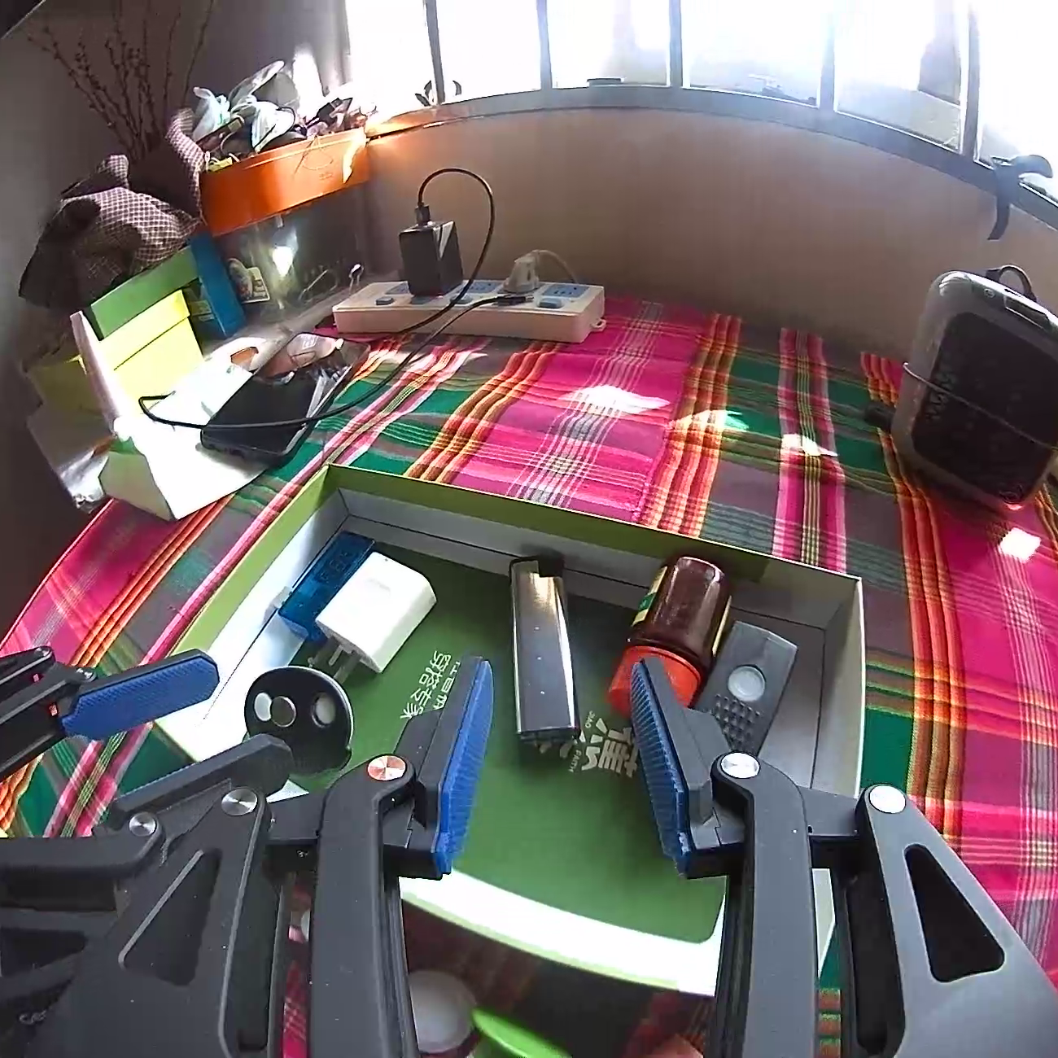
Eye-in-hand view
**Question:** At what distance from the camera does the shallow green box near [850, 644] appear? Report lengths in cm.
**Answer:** The shallow green box near [850, 644] sits about 15.3 cm away.

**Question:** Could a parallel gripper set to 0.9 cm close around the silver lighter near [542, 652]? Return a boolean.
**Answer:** false

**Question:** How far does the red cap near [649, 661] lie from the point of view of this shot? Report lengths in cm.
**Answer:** The camera is 11.5 cm from the red cap near [649, 661].

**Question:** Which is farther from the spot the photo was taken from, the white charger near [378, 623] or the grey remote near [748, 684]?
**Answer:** I'd go with the white charger.

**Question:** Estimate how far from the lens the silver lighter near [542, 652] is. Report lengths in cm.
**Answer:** Roughly 17.8 cm.

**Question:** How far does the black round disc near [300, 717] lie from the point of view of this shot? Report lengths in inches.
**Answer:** 6.0 in, roughly.

